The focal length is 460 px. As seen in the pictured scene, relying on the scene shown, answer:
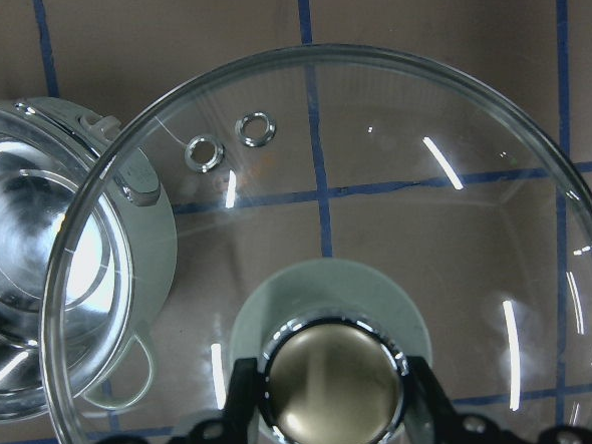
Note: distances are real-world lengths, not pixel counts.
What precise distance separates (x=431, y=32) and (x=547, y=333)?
12.60 inches

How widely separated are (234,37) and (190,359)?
1.043 ft

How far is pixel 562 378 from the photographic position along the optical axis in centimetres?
48.3

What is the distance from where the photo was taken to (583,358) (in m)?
0.473

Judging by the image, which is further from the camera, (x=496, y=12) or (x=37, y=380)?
(x=496, y=12)

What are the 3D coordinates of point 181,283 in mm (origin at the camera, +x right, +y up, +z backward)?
(-114, -61, -463)

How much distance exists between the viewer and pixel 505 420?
1.613 feet

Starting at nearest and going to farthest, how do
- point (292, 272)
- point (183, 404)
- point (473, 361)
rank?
point (292, 272), point (183, 404), point (473, 361)

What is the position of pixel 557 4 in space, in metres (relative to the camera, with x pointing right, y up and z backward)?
(0.240, 0.200, -0.418)

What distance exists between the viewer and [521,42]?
42.4cm

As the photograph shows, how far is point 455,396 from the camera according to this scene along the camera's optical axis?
0.490 meters

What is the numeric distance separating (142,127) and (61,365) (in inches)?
4.28

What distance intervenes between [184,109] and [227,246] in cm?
26.2

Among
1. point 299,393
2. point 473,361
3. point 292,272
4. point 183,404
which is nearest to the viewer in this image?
point 299,393

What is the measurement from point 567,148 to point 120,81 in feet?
1.409

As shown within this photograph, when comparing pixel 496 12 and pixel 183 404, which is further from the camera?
pixel 183 404

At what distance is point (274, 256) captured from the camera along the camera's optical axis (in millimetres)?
454

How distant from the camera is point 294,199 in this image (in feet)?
1.452

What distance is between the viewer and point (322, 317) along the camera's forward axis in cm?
14.1

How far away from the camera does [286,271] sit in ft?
0.532

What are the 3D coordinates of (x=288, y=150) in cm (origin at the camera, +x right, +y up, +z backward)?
(-0.7, 6.6, -42.5)

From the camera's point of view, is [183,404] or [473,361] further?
[473,361]

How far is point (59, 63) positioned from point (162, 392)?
32.8cm
